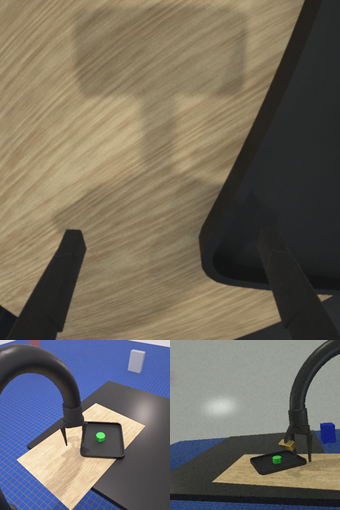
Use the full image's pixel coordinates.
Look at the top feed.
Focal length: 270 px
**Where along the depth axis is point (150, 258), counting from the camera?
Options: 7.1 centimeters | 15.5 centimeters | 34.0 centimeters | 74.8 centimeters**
15.5 centimeters

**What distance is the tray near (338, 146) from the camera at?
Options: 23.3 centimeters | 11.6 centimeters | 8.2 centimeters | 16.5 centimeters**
11.6 centimeters

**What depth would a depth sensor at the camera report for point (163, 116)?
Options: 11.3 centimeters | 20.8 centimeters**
11.3 centimeters

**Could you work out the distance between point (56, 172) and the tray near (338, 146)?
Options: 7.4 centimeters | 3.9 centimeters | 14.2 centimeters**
14.2 centimeters

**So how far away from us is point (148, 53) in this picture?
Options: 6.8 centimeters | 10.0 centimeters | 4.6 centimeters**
10.0 centimeters

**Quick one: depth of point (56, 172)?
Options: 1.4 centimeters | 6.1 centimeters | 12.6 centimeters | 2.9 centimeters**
12.6 centimeters

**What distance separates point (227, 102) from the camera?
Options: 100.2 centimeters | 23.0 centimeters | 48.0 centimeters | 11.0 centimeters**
11.0 centimeters

